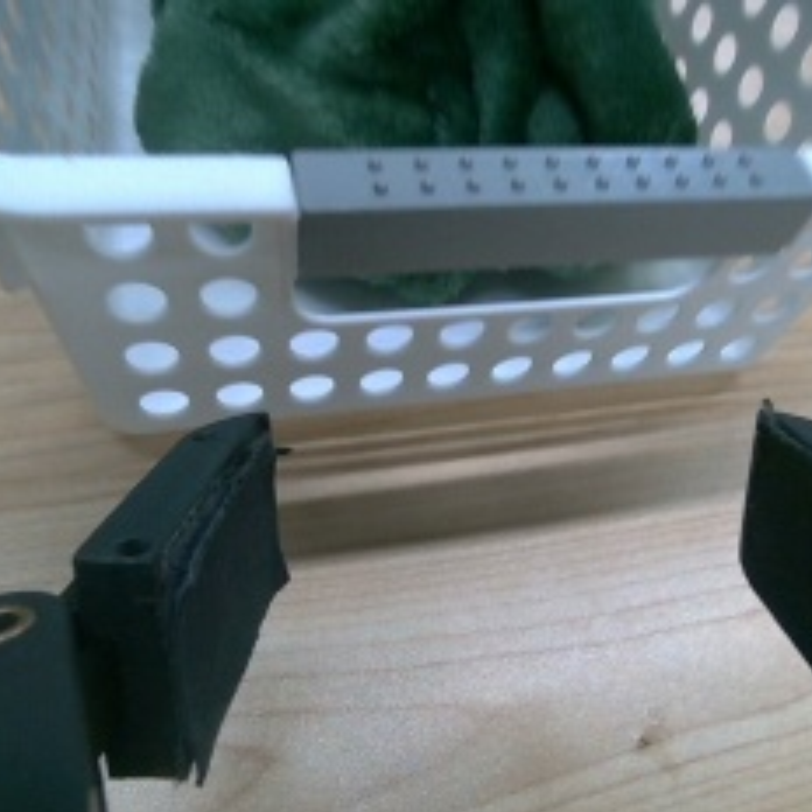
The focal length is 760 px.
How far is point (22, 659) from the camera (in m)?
0.060
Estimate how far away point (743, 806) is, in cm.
13.6
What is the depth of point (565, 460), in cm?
17.2
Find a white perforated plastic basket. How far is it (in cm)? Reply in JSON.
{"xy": [159, 243], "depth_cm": 10.5}
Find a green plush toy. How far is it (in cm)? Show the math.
Location: (278, 75)
Endpoints: (141, 77), (677, 77)
Apparent span = 677 − 141 = 536 px
True span ≈ 12.1 cm
Depth = focal length × true span / apparent span = 760 × 12.1 / 536 = 17.2 cm
